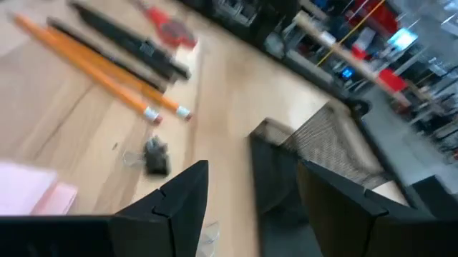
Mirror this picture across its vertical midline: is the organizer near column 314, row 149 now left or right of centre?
Left.

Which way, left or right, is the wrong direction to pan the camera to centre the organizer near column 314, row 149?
Left.

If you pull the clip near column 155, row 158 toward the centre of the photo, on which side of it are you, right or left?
Right.

